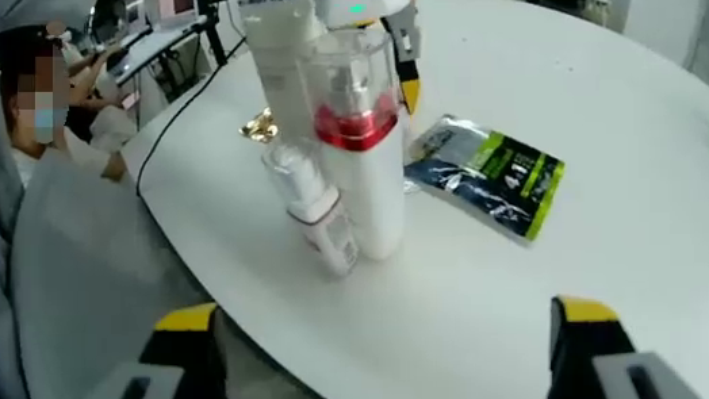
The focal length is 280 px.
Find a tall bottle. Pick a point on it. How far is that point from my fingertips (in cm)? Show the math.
Where the fingertips would meet: pixel (410, 293), depth ≈ 12.8 cm
Tall bottle: pixel (348, 71), depth ≈ 11.7 cm
Ahead = object depth − fingertip depth = 11.7 − 12.8 = -1.1 cm
Right of the fingertips ≈ -2.8 cm
Down from the fingertips ≈ -10.2 cm
Straight-line distance = √(ahead² + right² + down²) = √((-1.1)² + (-2.8)² + (-10.2)²) = 10.6 cm
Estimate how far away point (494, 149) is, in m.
0.291
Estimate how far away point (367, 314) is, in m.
0.191
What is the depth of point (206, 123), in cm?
39.7
